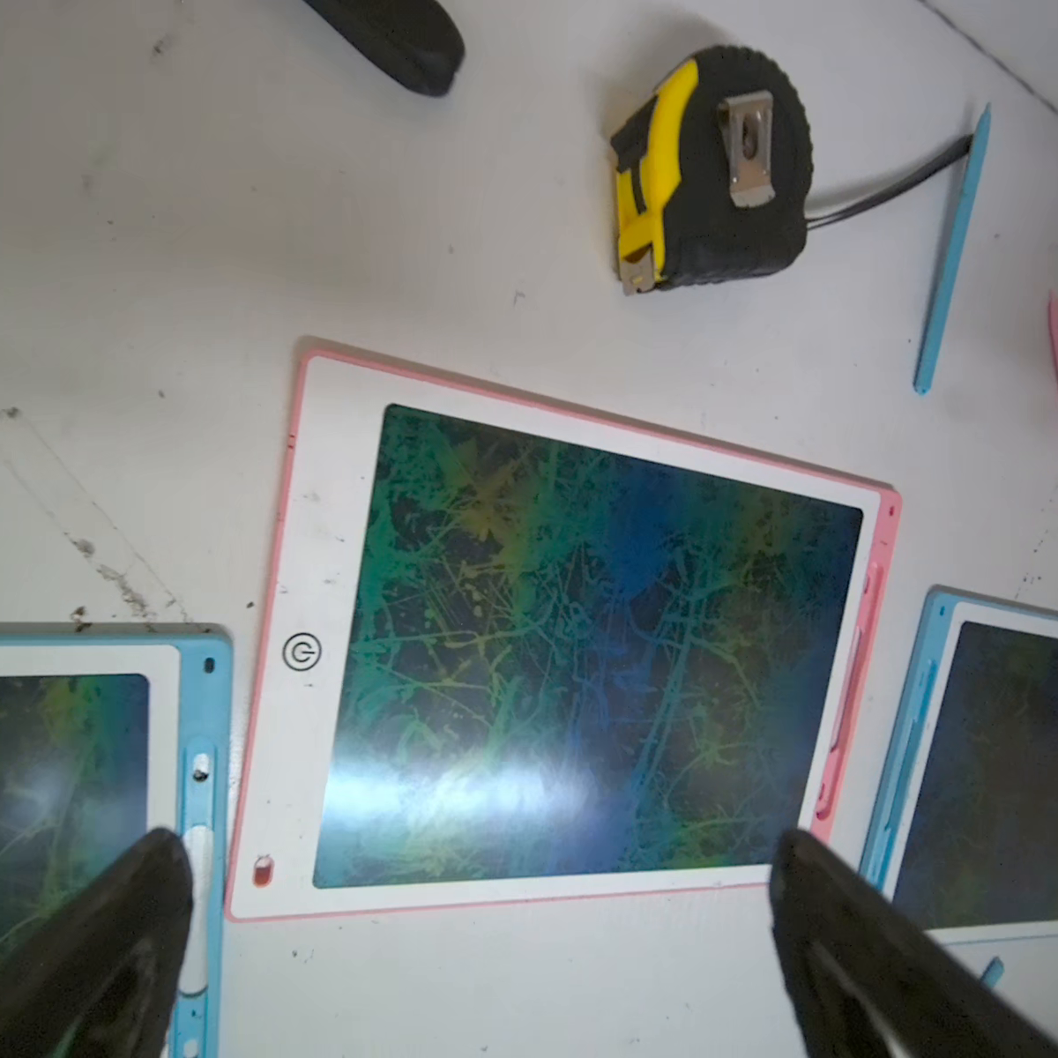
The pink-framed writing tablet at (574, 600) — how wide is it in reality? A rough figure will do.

19 cm

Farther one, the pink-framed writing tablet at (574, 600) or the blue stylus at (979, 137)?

the blue stylus

